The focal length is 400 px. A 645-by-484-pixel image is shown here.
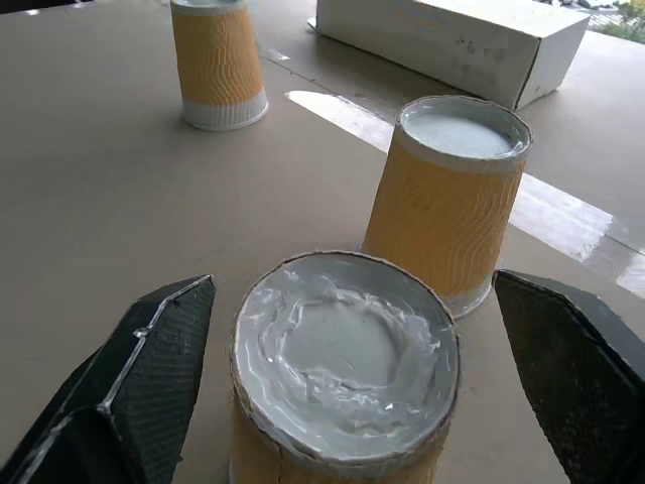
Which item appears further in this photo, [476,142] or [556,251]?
[556,251]

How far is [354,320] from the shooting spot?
0.315 ft

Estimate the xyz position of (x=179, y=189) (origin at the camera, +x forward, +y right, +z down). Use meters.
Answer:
(0.263, -0.091, -0.036)

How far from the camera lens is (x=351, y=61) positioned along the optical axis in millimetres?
428

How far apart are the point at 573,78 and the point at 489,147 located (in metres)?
0.35

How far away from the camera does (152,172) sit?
27.5cm

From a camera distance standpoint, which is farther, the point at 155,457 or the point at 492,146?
the point at 492,146

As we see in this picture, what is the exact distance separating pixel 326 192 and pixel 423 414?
196 mm

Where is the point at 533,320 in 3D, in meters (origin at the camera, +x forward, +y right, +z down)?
(0.084, 0.046, 0.016)

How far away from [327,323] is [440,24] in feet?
1.21

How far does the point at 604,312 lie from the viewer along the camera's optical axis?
0.07 metres

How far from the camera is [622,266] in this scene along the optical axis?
0.718 feet

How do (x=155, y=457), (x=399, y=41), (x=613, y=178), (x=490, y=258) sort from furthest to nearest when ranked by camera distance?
(x=399, y=41) → (x=613, y=178) → (x=490, y=258) → (x=155, y=457)

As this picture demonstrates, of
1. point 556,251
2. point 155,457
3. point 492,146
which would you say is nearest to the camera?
point 155,457

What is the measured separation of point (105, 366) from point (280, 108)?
31.8cm

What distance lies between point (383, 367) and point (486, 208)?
0.10 metres

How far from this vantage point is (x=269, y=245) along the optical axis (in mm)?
227

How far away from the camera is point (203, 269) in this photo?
0.700ft

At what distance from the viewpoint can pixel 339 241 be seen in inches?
9.05

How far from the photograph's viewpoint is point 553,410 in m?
0.08

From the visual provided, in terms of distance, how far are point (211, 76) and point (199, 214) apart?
118mm

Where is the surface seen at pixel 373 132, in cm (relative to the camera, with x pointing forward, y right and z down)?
(32.2, 4.6, -9.0)

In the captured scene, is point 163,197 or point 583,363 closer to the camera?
point 583,363
